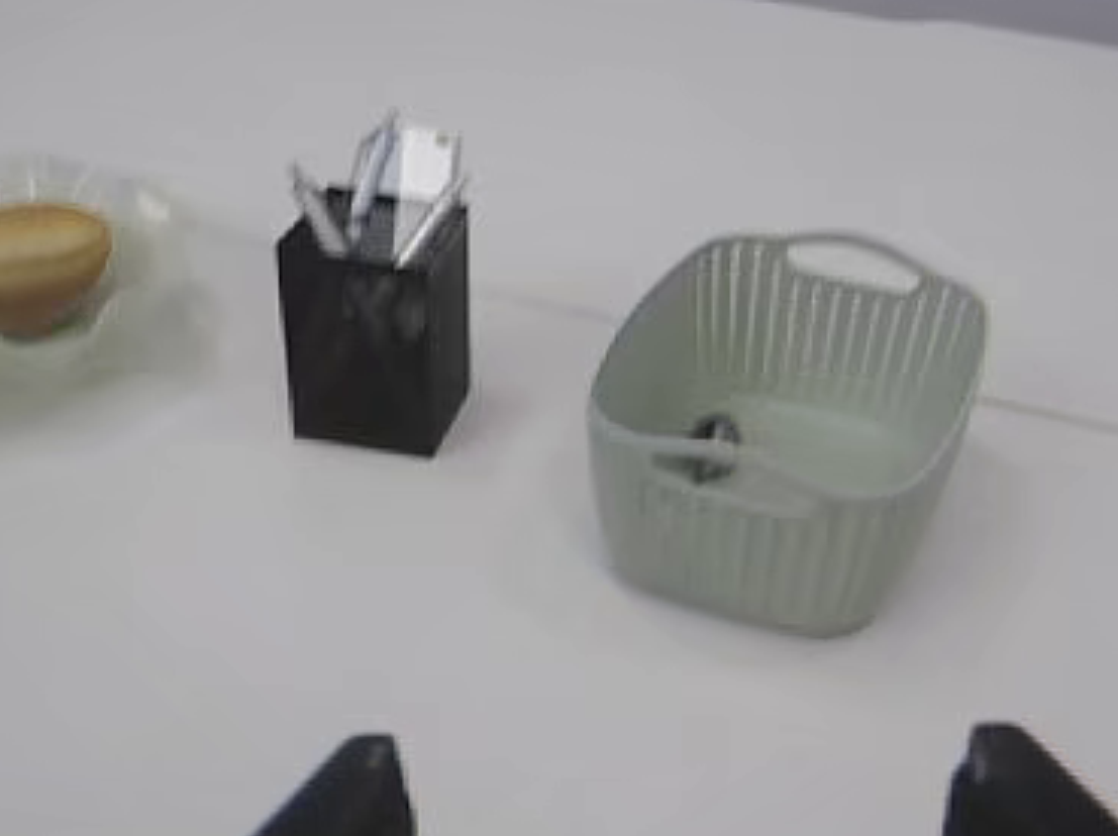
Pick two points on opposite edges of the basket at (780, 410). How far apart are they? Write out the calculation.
Physical span: about 16.2 cm
Edges: (603, 363), (946, 477)
Apparent span = sqrt((946 - 603)^2 + (477 - 363)^2) = 361 px
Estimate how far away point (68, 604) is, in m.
0.63
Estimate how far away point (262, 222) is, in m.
0.92
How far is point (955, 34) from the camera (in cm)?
128.7
